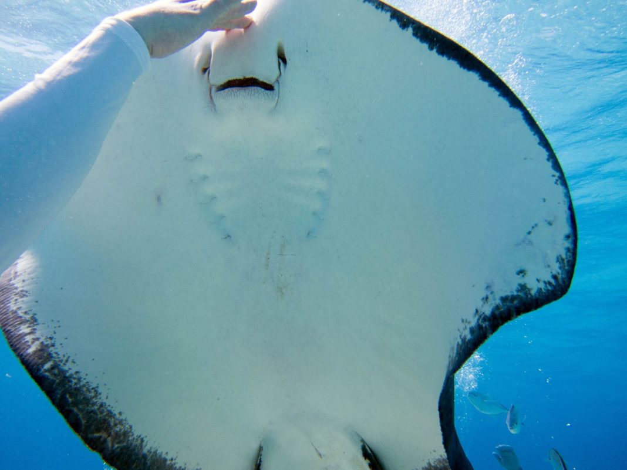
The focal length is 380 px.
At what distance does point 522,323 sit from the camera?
22359 millimetres

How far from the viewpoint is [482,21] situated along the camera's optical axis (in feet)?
22.6

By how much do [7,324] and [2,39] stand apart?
8356 mm

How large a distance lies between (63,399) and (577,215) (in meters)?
16.2

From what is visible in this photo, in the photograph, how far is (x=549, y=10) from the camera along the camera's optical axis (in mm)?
6711

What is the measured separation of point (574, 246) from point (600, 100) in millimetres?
10435

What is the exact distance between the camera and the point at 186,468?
1.98 meters

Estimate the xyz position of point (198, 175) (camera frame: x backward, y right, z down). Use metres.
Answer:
(-1.78, -0.54, -0.28)

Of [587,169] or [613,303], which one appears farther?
[613,303]

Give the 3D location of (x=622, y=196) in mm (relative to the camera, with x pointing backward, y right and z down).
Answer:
(-12633, 10359, -1279)

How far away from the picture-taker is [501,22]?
6.91 meters

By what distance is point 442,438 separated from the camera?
1.80 meters

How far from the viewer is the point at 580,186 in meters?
12.4

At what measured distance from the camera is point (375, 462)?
6.56 ft

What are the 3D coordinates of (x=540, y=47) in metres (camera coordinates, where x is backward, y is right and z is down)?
(-7.63, 4.60, -3.79)

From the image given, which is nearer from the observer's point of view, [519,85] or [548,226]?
[548,226]

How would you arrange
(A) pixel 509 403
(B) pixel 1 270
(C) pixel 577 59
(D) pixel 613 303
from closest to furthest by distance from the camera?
(B) pixel 1 270
(C) pixel 577 59
(D) pixel 613 303
(A) pixel 509 403

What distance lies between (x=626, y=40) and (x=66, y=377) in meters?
10.7

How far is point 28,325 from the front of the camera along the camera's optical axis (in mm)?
1702

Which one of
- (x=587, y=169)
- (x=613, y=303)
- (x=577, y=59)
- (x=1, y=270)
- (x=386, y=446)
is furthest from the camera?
(x=613, y=303)

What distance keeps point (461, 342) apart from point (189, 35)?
1656mm

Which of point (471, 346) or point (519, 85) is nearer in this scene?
point (471, 346)

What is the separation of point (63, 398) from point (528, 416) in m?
69.5
